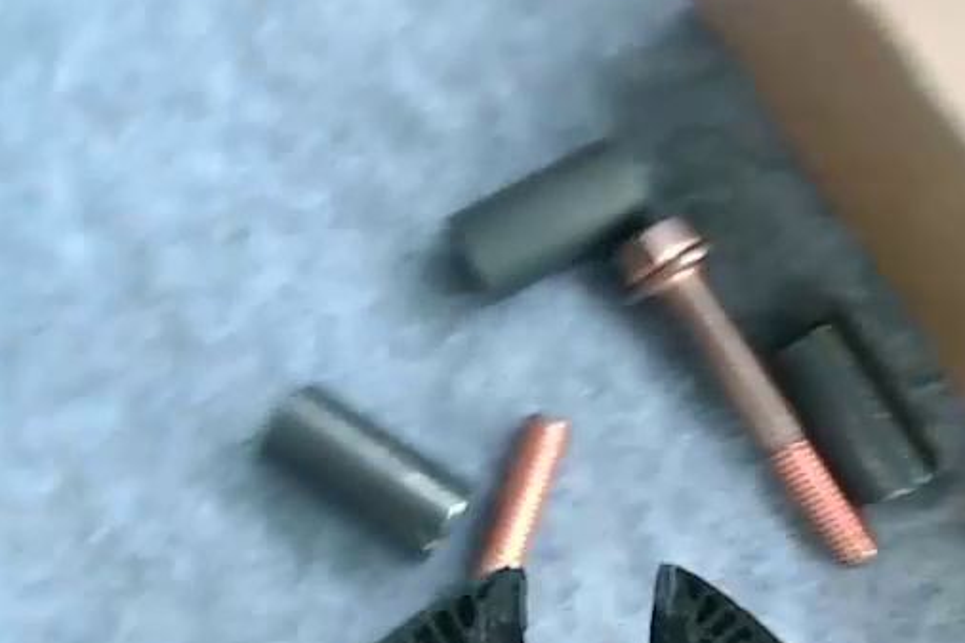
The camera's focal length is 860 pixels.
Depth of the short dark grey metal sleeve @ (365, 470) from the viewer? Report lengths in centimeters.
14.5 centimeters

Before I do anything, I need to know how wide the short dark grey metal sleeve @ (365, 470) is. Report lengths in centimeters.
1.5 centimeters

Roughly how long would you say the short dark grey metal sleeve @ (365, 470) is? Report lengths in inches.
1.4 inches

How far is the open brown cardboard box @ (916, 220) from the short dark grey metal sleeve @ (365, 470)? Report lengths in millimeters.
105 millimeters

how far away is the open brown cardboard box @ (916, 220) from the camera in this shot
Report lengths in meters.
0.151 meters

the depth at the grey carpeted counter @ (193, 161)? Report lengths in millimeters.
160 millimeters

